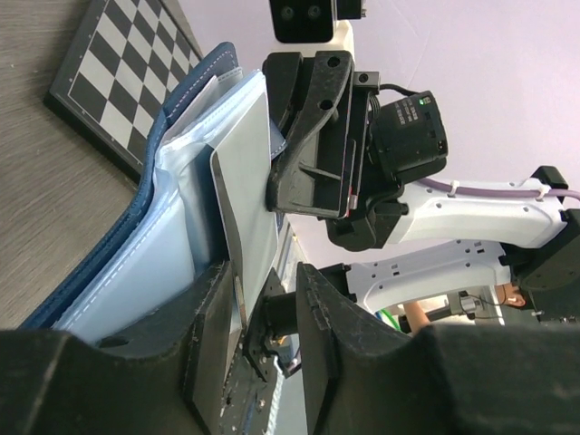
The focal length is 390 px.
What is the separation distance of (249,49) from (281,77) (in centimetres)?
52.0

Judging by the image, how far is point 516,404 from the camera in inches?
1.23

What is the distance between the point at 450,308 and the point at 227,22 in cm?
93.9

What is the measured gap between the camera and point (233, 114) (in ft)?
0.427

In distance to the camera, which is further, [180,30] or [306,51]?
[180,30]

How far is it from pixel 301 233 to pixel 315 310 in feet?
2.629

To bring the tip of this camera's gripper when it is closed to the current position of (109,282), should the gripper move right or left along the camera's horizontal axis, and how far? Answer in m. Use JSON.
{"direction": "left", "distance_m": 0.030}

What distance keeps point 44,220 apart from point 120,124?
0.432 ft

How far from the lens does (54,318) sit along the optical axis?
0.080 metres

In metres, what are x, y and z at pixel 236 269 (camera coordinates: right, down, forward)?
(-0.020, 0.020, 0.148)

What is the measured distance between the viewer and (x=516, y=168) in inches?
30.42

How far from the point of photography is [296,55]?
242 millimetres

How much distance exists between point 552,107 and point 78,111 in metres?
0.764

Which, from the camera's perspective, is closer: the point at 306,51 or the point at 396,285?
the point at 306,51

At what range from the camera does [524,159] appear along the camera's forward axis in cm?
76.3

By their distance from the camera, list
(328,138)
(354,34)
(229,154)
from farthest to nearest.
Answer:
(354,34) → (328,138) → (229,154)

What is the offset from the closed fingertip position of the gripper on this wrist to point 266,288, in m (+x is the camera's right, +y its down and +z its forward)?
(-0.027, 0.096, 0.482)

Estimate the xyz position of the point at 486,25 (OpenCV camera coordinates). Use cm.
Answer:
(32.6, -31.9, 66.5)

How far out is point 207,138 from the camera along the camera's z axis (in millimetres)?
118

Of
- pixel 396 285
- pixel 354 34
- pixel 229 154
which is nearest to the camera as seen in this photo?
pixel 229 154

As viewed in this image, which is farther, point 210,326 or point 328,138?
point 328,138

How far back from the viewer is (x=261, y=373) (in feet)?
1.728

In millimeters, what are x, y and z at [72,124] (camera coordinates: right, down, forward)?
(-191, -82, 332)

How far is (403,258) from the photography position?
1.761 ft

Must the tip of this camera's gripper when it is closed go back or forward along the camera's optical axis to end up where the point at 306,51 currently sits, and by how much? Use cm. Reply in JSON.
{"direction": "forward", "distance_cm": 12.5}

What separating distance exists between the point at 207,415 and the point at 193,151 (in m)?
0.070

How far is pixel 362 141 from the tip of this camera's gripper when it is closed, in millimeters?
137
